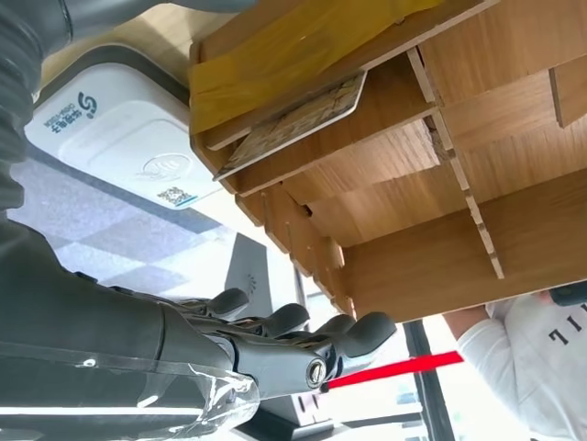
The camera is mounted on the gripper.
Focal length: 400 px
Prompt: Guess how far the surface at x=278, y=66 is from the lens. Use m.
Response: It's about 0.172 metres away.

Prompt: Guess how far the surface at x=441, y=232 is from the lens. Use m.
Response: It's about 0.261 metres away.

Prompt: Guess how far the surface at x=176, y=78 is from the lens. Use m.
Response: It's about 0.221 metres away.

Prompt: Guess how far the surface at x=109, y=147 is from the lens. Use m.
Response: It's about 0.227 metres away.

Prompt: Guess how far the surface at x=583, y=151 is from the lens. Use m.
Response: It's about 0.222 metres away.

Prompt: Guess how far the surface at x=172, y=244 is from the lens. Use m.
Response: It's about 2.209 metres away.

